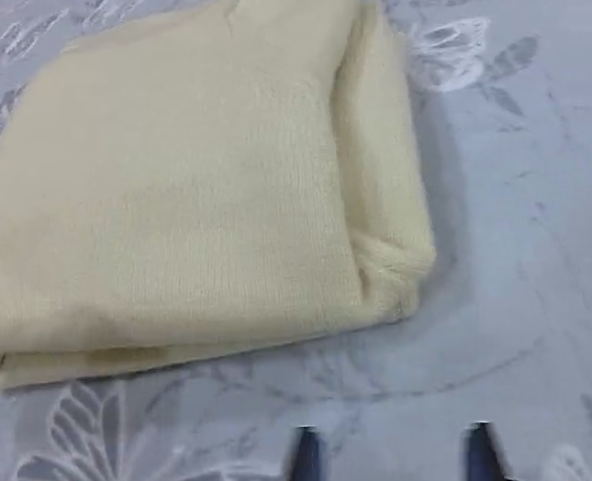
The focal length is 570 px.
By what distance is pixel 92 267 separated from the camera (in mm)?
230

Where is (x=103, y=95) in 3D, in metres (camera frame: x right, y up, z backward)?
(-0.103, 0.077, -0.284)

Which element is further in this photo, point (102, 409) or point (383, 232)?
point (102, 409)

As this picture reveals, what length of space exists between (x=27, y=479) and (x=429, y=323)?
0.206m

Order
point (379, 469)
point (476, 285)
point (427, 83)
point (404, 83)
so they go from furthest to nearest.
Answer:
point (427, 83) → point (404, 83) → point (476, 285) → point (379, 469)

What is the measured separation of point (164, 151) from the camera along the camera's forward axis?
0.246 metres

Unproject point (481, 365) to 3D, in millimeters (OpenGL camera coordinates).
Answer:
(72, -49, -210)

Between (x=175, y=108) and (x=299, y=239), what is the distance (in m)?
0.098

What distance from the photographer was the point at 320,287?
208mm

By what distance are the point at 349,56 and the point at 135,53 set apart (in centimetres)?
12.4

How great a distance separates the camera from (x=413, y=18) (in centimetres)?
37.2

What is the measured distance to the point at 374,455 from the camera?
7.93 inches

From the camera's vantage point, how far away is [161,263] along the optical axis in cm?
22.4

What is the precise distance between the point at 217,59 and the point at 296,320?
14.4cm

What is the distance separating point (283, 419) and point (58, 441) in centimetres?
11.7

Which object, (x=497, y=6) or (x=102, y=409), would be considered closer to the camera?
(x=102, y=409)

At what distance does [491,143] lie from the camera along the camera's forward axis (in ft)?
0.914

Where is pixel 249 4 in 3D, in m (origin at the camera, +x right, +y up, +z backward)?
(-0.032, 0.142, -0.322)

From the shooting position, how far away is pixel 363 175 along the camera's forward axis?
229 mm

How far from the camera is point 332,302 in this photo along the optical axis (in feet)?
0.683

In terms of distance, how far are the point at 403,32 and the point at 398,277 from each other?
0.222m

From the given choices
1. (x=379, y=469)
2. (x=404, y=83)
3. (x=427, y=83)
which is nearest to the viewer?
(x=379, y=469)

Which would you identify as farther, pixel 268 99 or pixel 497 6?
pixel 497 6
